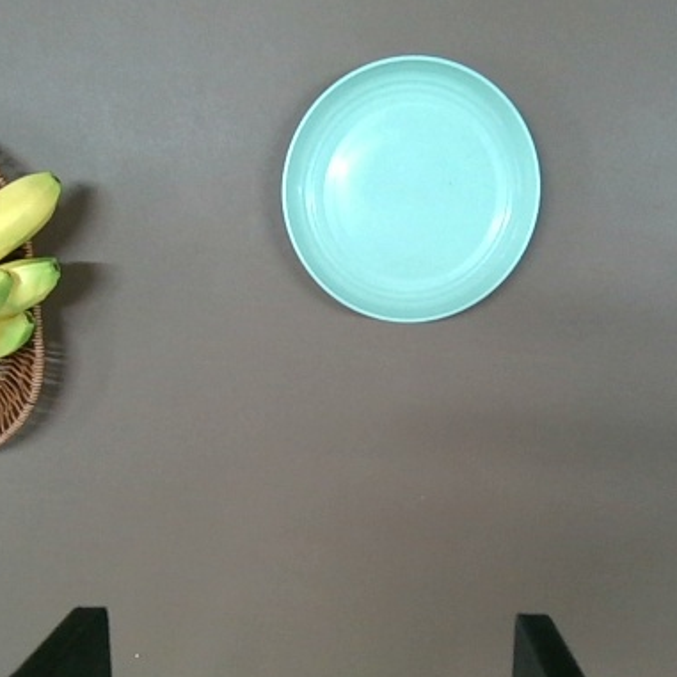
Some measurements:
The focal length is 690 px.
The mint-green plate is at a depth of 546 millimeters.
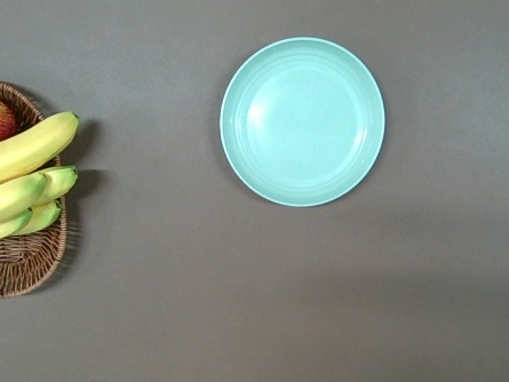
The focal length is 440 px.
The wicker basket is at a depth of 593 millimeters.
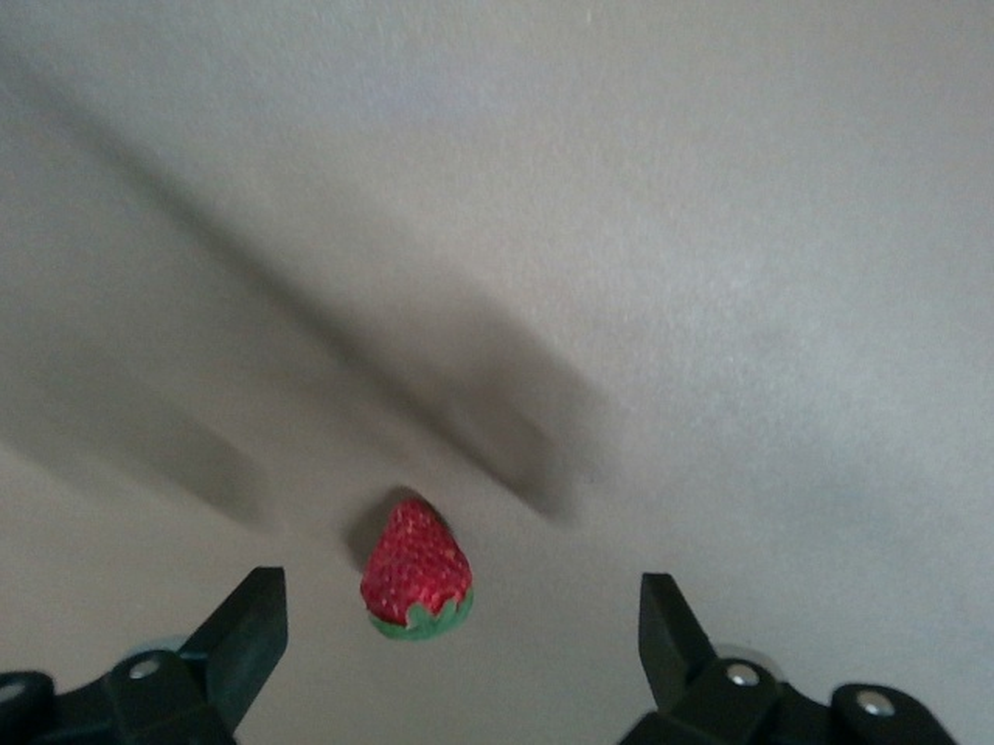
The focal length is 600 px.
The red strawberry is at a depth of 158 millimeters.
